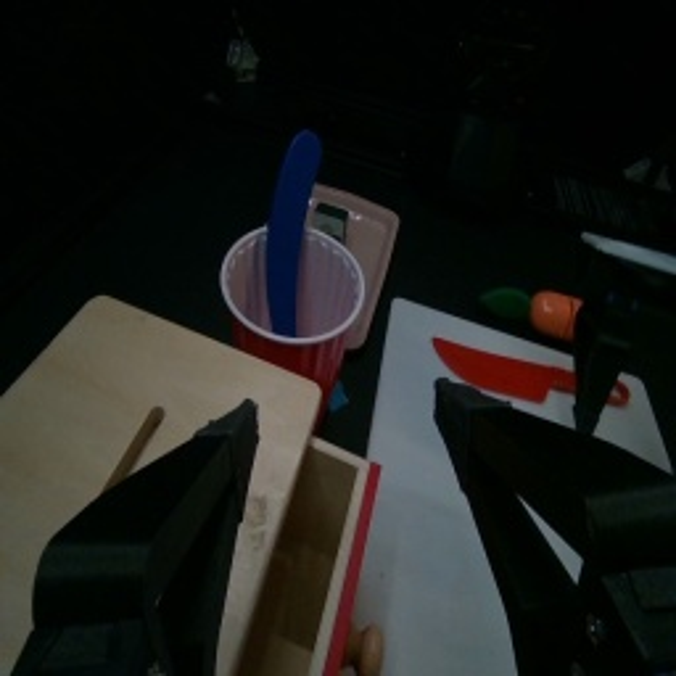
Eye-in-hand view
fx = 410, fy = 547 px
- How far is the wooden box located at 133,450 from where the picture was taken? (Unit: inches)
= 7.4
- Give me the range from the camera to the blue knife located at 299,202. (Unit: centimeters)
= 29.4
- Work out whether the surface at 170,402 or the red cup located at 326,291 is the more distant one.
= red cup located at 326,291
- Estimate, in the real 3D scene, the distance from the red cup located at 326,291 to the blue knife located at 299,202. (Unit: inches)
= 2.1
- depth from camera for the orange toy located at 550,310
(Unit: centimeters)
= 40.9
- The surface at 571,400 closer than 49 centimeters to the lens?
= Yes.
